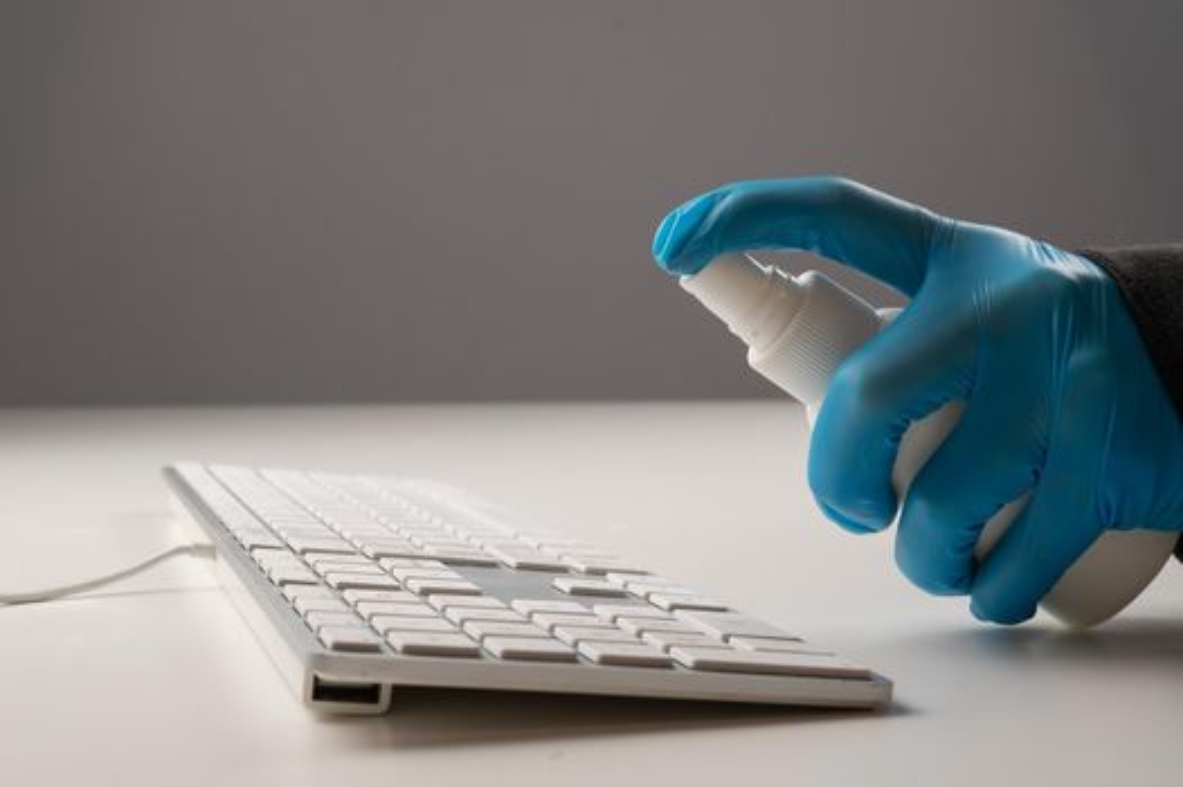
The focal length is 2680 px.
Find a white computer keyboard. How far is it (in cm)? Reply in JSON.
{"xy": [477, 599], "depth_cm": 59.1}
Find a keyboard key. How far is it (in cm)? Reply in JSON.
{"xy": [768, 662], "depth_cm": 56.8}
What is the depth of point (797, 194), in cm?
66.6
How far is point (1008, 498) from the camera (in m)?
0.664
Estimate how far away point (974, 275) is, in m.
0.669
